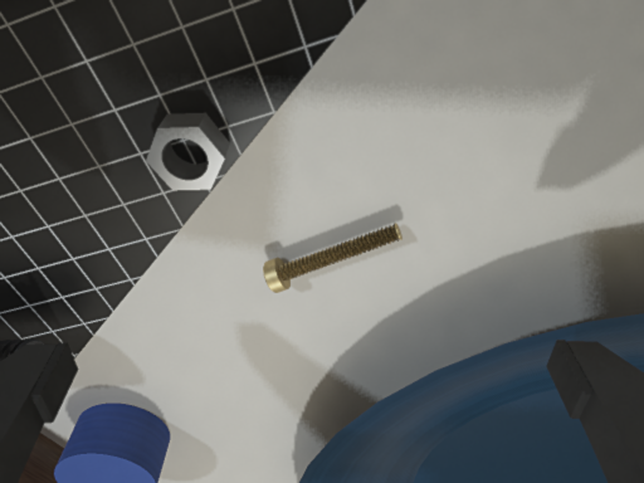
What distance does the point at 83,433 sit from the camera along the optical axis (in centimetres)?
17.8

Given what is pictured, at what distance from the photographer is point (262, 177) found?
0.131 metres

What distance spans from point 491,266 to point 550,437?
0.085m

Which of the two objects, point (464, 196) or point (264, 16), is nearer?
point (264, 16)

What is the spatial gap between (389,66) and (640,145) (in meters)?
0.065

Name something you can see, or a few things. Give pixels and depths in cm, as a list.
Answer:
- bolt (335, 253): 13.7 cm
- cap (115, 447): 17.4 cm
- nut (183, 169): 12.6 cm

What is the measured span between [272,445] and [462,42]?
0.161 metres

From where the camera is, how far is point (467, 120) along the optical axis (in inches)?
4.76

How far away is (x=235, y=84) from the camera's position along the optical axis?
117mm

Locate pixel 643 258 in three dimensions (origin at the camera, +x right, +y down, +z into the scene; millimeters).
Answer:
(91, 5, 144)

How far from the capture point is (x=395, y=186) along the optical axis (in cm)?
13.2

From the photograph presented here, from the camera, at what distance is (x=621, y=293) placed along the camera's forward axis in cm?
15.2

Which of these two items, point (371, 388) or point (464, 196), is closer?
point (464, 196)

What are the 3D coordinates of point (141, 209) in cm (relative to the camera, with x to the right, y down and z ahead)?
(-4.9, -0.9, 13.8)

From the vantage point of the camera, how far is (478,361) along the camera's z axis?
13.9 centimetres

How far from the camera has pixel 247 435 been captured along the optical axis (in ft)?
0.649

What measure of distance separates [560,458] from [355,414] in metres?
0.082
